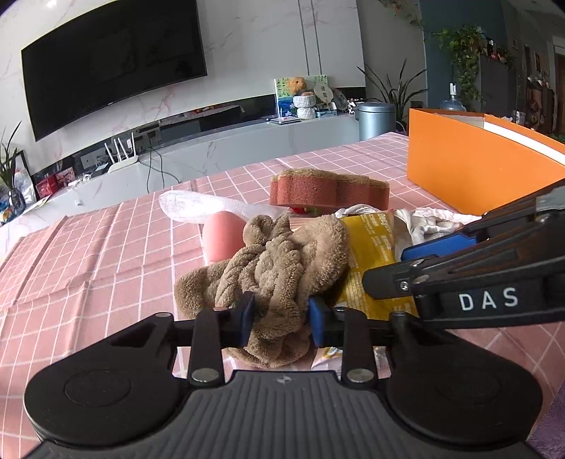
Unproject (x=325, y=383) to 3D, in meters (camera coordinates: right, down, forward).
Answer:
(0.010, 0.038, 0.060)

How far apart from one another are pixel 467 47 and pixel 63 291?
122.54 inches

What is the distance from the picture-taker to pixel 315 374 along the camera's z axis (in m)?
0.063

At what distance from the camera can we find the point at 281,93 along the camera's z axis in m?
1.572

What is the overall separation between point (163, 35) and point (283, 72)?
827 millimetres

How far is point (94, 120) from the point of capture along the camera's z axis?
1.222 metres

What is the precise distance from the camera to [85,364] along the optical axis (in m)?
0.053

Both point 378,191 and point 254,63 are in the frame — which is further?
point 254,63

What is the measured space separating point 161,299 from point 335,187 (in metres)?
0.203

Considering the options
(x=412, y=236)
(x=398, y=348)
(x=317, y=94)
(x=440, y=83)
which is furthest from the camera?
(x=440, y=83)

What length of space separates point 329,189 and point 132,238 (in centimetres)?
29.4

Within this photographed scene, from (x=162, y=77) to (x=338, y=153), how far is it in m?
1.291

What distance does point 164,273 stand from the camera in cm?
27.0

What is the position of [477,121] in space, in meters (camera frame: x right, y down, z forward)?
(0.368, -0.221, 0.365)

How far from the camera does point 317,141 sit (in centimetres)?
158.6

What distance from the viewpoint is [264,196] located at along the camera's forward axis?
1.315 ft

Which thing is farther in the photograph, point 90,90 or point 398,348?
point 90,90

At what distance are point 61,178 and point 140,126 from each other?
68.5cm

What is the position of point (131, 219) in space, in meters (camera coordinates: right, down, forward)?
(-0.268, -0.030, 0.405)

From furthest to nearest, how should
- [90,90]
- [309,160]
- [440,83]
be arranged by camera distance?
1. [440,83]
2. [90,90]
3. [309,160]

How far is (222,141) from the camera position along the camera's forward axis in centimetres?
139.0

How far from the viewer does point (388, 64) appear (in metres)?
1.707

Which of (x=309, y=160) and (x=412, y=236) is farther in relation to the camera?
(x=309, y=160)
